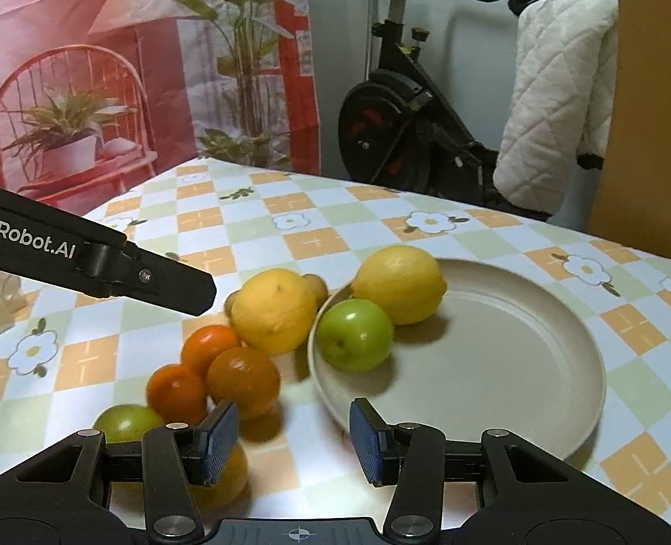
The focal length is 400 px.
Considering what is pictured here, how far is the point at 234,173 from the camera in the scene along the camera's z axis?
60.0 centimetres

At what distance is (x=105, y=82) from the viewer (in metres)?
0.785

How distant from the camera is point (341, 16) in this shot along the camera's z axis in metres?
1.381

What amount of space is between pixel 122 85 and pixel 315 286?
85.9 cm

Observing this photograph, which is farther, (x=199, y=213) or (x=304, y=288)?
(x=199, y=213)

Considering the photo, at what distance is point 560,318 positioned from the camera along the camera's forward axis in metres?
0.265

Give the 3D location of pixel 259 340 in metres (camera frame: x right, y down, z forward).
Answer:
(-0.047, 0.042, 0.243)

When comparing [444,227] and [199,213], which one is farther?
[199,213]

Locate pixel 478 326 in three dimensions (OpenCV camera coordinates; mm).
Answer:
(106, 38, 283)

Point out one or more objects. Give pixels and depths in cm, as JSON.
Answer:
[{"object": "small green apple", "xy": [355, 335], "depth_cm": 23.0}, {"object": "yellow oval lemon", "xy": [402, 283], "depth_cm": 26.0}]

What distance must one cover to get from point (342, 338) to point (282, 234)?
0.215m

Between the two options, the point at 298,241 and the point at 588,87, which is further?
the point at 588,87

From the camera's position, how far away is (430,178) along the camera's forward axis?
4.149ft

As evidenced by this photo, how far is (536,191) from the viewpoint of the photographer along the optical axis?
0.741 meters

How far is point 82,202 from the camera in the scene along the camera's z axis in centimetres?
88.1

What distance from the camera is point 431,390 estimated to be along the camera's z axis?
0.239m

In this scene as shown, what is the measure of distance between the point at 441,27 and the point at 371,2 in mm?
358

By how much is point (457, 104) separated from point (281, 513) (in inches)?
58.15
